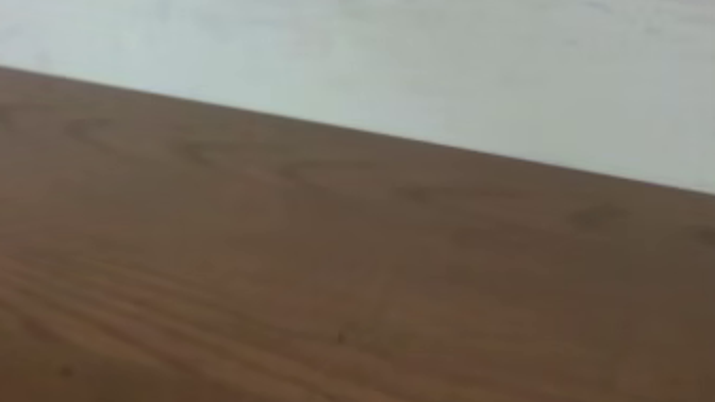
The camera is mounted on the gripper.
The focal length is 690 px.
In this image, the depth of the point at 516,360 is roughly 36.8 centimeters.
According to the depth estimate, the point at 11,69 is 73.5 centimeters from the camera.
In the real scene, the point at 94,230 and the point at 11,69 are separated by 35.9 centimeters, point to point.
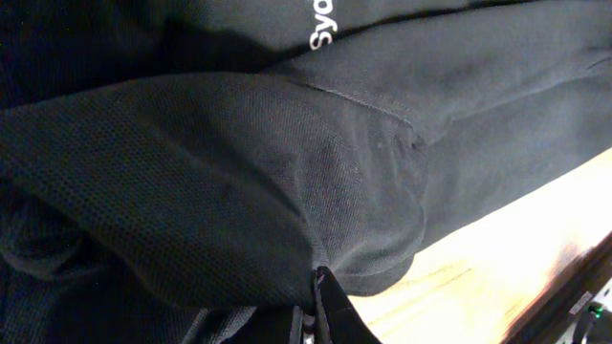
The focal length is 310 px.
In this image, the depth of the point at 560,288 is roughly 34.9 centimeters.
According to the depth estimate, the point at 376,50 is 14.5 centimeters from the camera.
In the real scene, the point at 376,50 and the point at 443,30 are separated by 5.7 centimeters, point to point.
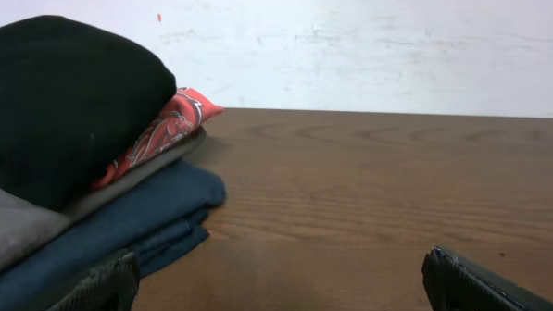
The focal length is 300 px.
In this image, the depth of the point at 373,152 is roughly 47.8 centimeters.
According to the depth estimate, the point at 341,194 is 38.6 centimeters from the camera.
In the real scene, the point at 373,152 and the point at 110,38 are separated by 38.2 centimeters, point to point.
